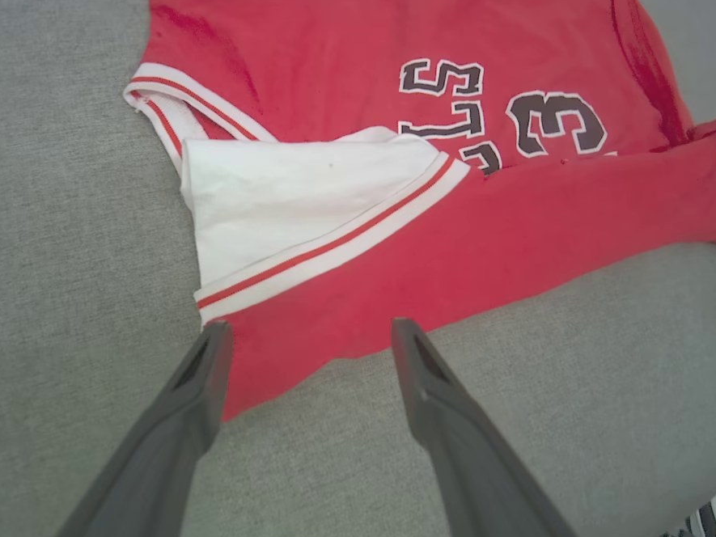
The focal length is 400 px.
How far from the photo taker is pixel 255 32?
0.217m

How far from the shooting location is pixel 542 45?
289 millimetres

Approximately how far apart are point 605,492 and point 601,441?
0.099 ft

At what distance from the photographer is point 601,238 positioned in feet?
0.819

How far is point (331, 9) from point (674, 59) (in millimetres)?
330

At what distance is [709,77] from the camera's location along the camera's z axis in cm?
38.3

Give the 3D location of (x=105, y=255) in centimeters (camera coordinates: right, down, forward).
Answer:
(-11.8, -0.6, 17.4)

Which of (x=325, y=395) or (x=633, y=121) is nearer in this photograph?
(x=325, y=395)

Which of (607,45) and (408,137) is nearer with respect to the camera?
(408,137)

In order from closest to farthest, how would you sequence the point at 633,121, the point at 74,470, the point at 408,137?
the point at 74,470 < the point at 408,137 < the point at 633,121

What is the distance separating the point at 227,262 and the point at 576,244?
19.9cm

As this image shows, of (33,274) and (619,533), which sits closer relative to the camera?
(33,274)

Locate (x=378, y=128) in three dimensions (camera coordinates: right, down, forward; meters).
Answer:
(0.011, -0.079, 0.222)

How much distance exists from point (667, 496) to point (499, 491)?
0.289 m

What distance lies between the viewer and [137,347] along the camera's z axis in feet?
0.557

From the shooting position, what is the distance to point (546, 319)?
0.803ft

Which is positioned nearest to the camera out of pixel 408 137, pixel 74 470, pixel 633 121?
pixel 74 470

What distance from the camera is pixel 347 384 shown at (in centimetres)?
19.8

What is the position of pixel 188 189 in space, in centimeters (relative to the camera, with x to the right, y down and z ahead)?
(-7.4, -3.5, 16.7)

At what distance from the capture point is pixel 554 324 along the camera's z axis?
9.69 inches

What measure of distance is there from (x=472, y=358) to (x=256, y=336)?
0.392 ft

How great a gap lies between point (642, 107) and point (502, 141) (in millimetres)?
151

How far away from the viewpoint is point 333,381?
19.6 centimetres
